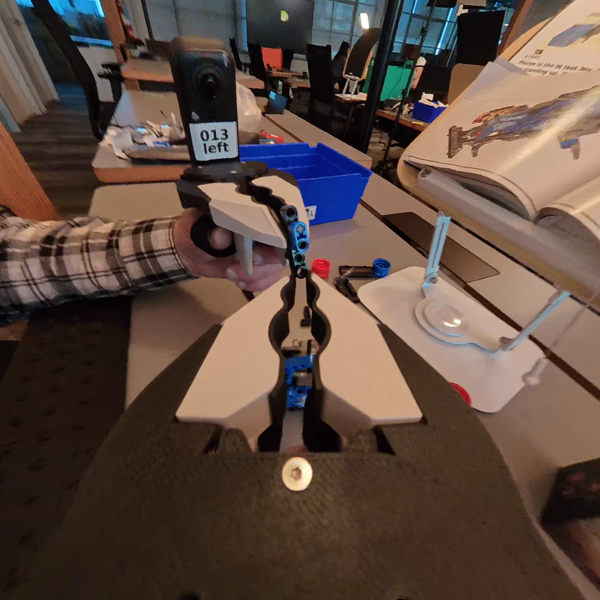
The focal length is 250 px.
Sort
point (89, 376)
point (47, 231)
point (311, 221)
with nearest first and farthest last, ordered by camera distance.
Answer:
point (89, 376), point (47, 231), point (311, 221)

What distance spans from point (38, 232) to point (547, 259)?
482 millimetres

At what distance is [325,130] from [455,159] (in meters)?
2.586

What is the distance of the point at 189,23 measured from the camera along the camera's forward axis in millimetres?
4781

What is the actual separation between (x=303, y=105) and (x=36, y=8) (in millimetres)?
3363

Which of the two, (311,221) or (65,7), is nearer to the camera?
(311,221)

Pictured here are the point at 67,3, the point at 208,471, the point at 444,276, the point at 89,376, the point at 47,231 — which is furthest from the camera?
the point at 67,3

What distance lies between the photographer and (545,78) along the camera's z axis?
23.9cm

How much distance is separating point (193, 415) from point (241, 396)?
0.49 inches

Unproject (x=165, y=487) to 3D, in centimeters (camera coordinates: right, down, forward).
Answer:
(-2.5, 3.5, 4.7)

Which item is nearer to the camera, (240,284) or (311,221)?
(240,284)

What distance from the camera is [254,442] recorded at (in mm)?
79

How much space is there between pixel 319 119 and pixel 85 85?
5.929 feet

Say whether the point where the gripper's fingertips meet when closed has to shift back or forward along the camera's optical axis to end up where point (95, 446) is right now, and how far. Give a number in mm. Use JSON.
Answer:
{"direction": "forward", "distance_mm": 54}

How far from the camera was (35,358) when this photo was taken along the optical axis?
0.252 metres

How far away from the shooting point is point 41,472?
190 mm

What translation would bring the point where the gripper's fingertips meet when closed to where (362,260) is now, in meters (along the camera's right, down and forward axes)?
(0.115, -0.057, 0.310)

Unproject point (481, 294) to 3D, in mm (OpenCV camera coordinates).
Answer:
(305, -9, 424)

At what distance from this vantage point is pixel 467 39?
1468mm

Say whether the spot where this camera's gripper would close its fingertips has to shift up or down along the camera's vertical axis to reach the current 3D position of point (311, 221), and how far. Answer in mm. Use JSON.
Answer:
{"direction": "up", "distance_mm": 149}

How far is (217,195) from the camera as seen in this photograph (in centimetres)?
16.5

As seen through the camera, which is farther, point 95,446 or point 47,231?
point 47,231

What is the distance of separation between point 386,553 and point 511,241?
26.9cm

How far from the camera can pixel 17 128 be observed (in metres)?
2.998

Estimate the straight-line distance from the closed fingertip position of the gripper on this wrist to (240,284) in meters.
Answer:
0.117

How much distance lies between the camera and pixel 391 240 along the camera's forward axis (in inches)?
20.61

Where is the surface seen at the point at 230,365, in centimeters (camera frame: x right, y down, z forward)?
(-2.1, 2.0, 7.8)
